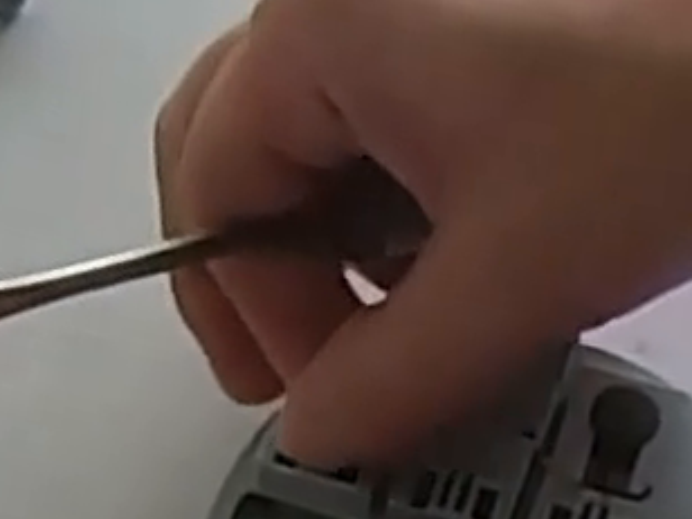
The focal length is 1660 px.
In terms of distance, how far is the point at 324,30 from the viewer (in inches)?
9.74

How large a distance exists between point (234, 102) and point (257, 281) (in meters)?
0.034

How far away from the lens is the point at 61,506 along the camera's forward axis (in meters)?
0.308

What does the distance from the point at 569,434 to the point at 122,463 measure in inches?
3.27

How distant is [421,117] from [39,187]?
129 mm

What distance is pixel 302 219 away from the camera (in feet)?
0.901

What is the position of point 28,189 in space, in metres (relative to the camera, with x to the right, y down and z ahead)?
(-0.065, -0.014, 0.351)

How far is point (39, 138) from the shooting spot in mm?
358

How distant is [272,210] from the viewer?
0.272 meters

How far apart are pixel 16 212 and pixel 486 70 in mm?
141

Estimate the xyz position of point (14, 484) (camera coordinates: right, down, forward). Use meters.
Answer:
(-0.060, 0.041, 0.311)

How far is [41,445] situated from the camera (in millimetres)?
314

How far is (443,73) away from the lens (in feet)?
0.787

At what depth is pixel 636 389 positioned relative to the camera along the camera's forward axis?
293mm

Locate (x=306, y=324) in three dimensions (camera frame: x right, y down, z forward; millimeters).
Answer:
(-7, 11, 280)

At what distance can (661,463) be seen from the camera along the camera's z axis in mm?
285
